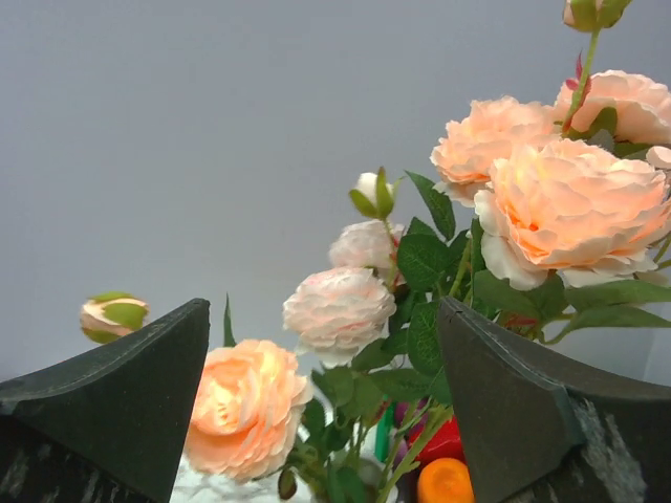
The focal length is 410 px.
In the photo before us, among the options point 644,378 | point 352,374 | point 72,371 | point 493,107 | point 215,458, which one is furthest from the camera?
point 644,378

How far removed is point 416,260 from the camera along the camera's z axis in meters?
0.27

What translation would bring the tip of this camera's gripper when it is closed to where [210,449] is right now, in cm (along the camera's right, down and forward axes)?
(-5.4, 7.2, 4.3)

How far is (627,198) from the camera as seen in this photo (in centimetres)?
13.1

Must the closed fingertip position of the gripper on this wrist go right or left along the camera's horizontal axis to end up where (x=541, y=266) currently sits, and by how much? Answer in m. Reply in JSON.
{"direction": "right", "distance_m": 0.079}

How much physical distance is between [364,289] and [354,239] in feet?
0.13

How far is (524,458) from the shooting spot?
80 mm

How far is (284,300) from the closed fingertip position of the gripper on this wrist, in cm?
52.7

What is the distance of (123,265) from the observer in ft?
2.26

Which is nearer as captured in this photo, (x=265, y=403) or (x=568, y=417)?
(x=568, y=417)

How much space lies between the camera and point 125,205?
2.093 ft

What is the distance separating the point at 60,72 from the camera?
561 mm

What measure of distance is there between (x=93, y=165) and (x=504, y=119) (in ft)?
2.00

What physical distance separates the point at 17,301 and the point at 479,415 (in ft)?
3.02

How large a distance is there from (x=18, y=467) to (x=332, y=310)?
0.21m

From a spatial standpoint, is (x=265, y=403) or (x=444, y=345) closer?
(x=444, y=345)

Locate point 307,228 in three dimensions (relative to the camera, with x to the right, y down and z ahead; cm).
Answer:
(-4.5, -3.6, 60.7)

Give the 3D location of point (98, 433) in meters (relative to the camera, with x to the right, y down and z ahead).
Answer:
(-0.047, 0.035, 0.080)

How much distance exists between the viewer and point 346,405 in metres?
0.30

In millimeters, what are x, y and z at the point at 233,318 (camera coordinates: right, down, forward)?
(-178, 109, 698)

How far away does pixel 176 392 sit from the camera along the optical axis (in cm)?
11.8

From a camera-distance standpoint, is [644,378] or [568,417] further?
[644,378]

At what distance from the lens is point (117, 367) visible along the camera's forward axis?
88 mm

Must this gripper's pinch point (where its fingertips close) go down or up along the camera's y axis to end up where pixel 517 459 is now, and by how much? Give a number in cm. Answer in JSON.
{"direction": "down", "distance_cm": 2.2}

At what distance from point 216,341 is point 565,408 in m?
0.72

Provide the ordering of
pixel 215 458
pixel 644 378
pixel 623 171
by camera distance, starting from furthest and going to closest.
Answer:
pixel 644 378
pixel 215 458
pixel 623 171

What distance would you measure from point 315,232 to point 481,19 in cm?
33.8
